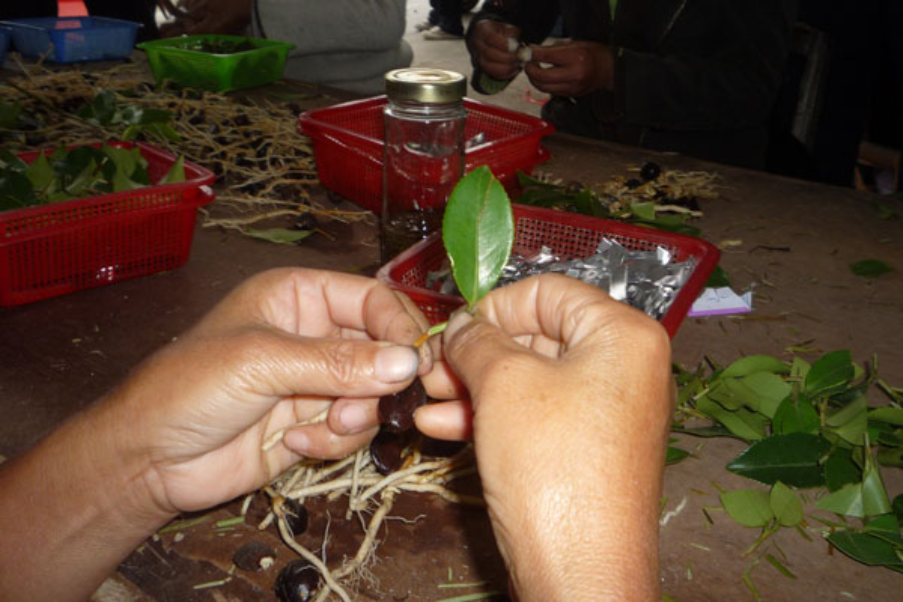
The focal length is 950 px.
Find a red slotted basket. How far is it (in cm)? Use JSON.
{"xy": [560, 244], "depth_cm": 79.8}
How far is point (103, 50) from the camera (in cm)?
148.3
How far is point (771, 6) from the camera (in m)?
1.247
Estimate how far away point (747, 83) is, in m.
1.271
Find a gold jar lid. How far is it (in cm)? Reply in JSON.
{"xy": [425, 85], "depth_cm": 72.6}
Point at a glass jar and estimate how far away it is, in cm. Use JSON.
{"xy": [419, 154], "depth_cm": 82.0}
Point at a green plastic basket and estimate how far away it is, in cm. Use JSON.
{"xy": [217, 66], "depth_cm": 126.5}
